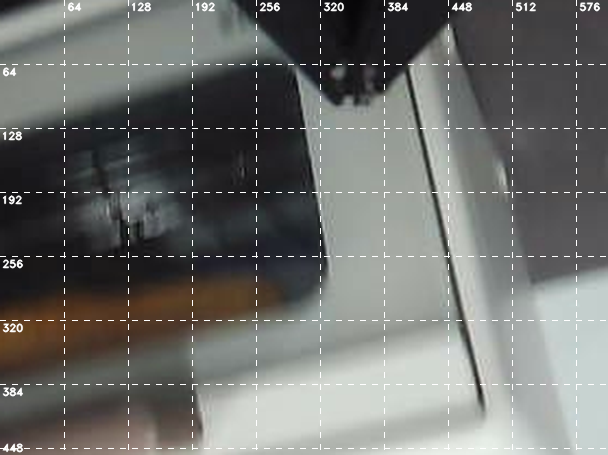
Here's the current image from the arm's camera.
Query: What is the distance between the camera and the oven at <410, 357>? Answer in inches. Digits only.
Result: 9.7
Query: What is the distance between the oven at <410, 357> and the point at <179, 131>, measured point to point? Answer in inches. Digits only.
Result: 4.1
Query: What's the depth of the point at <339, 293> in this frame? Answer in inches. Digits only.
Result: 10.3
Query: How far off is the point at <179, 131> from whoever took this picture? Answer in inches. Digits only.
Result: 11.9
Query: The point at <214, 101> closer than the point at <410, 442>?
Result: No.
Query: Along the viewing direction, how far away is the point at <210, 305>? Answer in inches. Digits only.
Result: 10.8
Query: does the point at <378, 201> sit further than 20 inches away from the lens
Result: No.
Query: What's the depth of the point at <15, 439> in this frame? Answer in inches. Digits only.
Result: 9.8
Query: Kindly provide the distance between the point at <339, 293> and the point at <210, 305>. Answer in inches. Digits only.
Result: 1.5
